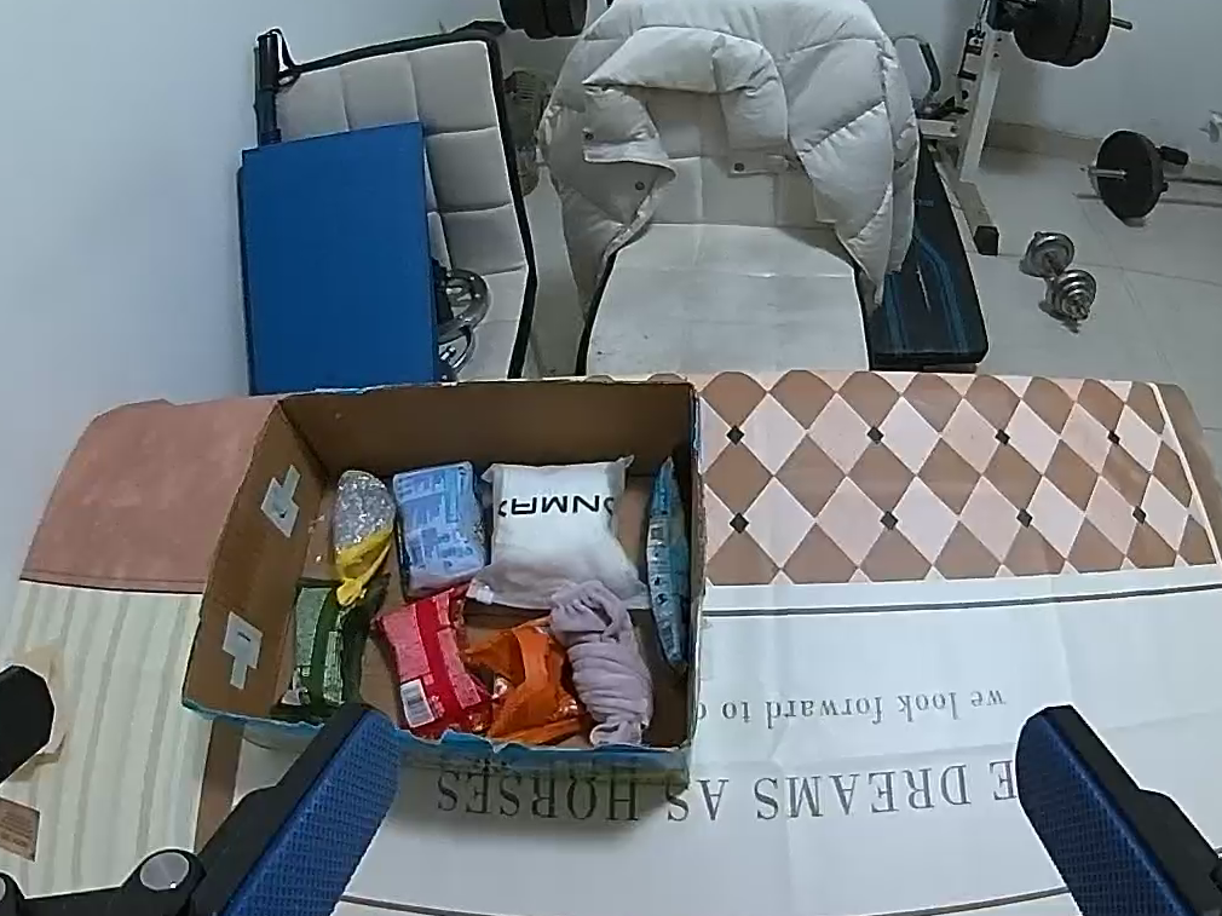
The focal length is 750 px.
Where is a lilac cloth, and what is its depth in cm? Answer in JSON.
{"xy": [609, 662], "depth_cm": 45.5}
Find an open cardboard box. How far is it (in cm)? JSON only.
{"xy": [251, 547], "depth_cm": 46.9}
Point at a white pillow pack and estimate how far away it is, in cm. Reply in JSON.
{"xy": [549, 528], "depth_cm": 49.3}
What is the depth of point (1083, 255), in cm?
186.3
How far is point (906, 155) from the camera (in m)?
1.084
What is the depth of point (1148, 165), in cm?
178.3
